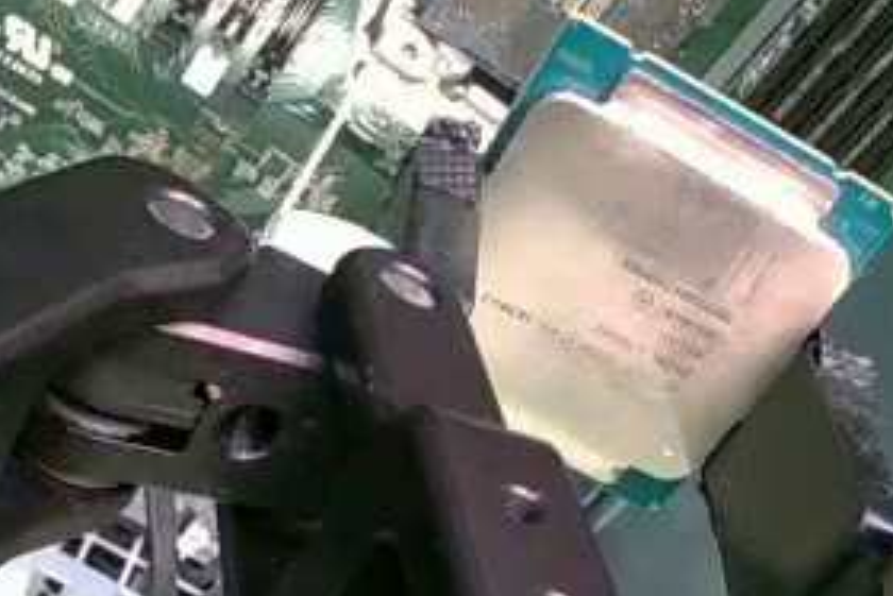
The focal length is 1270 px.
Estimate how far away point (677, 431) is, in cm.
15.7
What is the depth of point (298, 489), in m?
0.110
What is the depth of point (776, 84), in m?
0.283
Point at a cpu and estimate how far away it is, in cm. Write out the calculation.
Pixel: (661, 262)
Edges: (481, 184), (783, 362)
Size in the image = √((783 - 481)² + (362 - 184)²) = 351 px
True size ≈ 4.2 cm
Depth = focal length · true size / size in the image = 1270 · 4.2 / 351 = 15.2 cm
